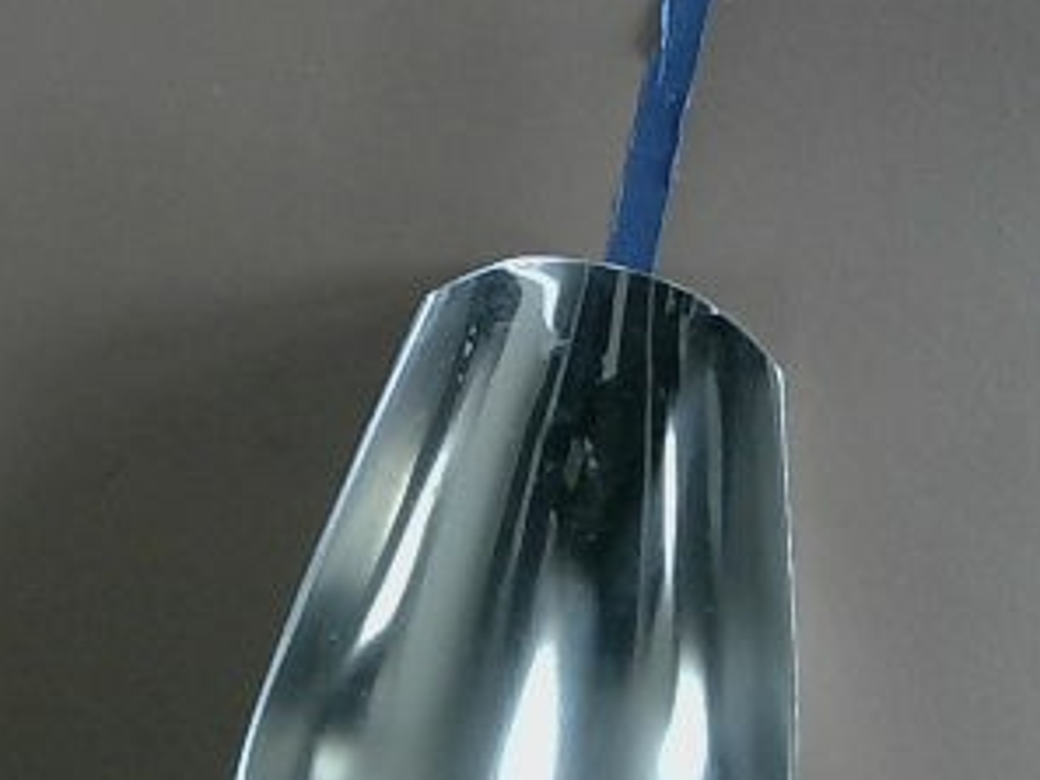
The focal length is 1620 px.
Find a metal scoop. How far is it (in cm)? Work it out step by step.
Position in the image: (527, 655)
Opposite edges: (285, 631), (793, 631)
Size in pixels = 793 - 285 = 508 px
Physical size ≈ 9.5 cm
Distance = focal length × physical size / size in pixels = 1620 × 9.5 / 508 = 30.3 cm
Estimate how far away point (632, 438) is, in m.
0.31
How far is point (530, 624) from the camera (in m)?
0.30
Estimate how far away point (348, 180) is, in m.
0.33
